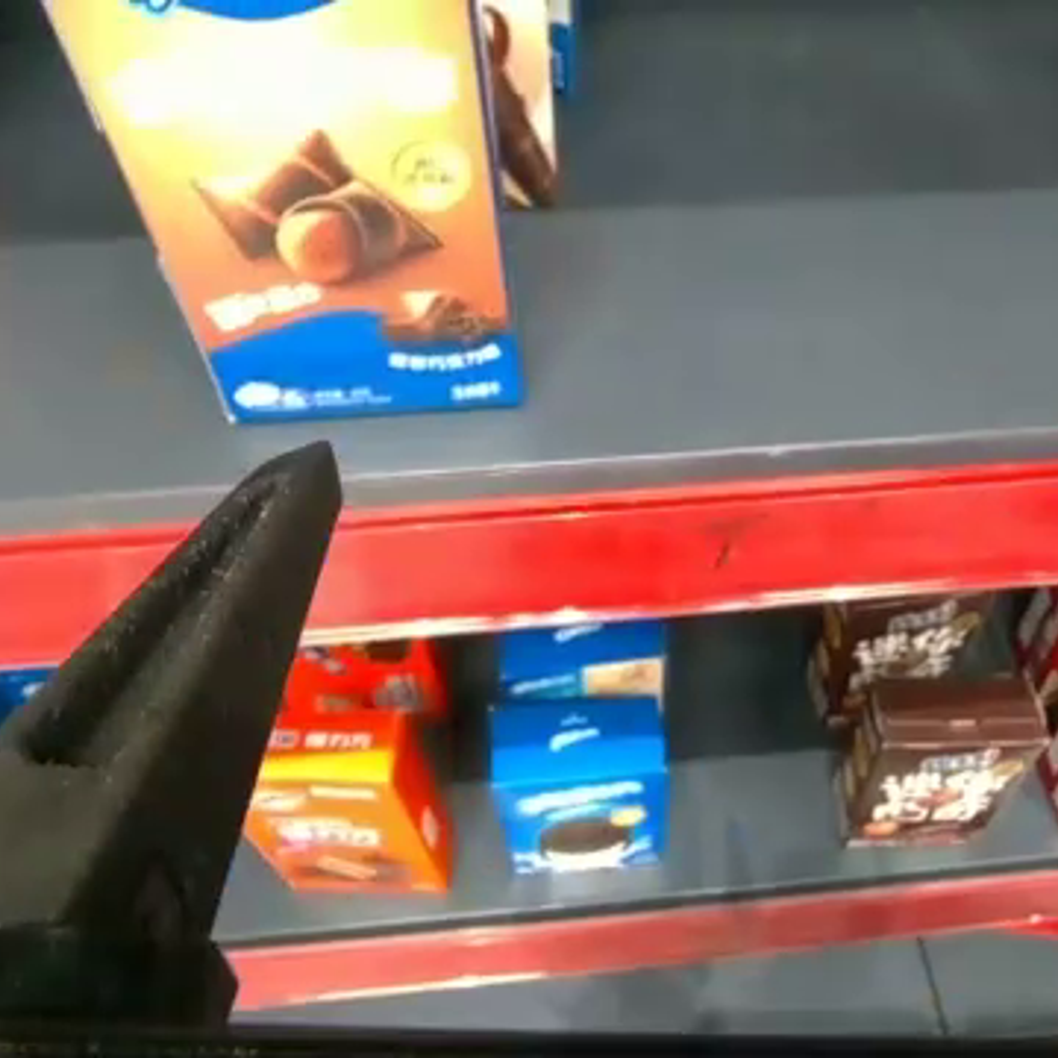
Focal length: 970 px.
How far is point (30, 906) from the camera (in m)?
0.064
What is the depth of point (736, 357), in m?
0.309
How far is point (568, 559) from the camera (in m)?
0.288
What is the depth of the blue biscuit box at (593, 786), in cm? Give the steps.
Physical span ≈ 9.7 cm
Endpoints: (495, 786), (665, 786)
Span in the image = 665 - 495 = 170 px
Distance = focal length × physical span / span in the image = 970 × 9.7 / 170 = 55.3 cm
